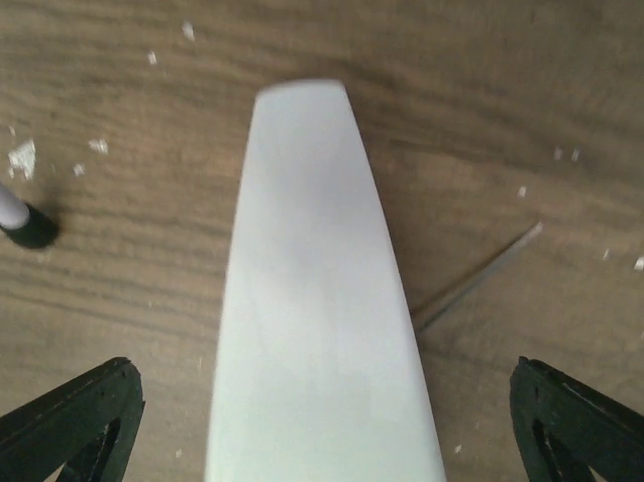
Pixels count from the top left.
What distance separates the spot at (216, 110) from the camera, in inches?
It's 7.8 in away.
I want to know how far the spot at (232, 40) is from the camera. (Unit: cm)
I'd say 19.4 cm.
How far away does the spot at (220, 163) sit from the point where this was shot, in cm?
20.3 cm, roughly.
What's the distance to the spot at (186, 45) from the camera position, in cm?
About 19.5 cm from the camera.
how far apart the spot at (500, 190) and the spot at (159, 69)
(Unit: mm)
Estimated: 182 mm.
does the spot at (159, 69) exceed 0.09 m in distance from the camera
yes
